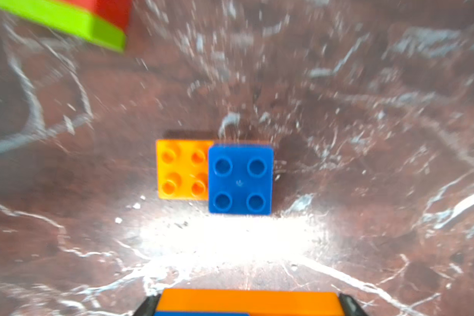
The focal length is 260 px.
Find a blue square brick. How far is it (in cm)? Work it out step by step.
Position in the image: (241, 165)
Edges: (240, 145), (240, 213)
Apparent size = 213 - 145 = 68 px
Physical size ≈ 3.2 cm
Distance from the camera = focal length · physical size / apparent size = 260 · 3.2 / 68 = 12.2 cm
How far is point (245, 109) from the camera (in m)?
0.150
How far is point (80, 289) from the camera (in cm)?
17.2
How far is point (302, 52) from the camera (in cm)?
14.5
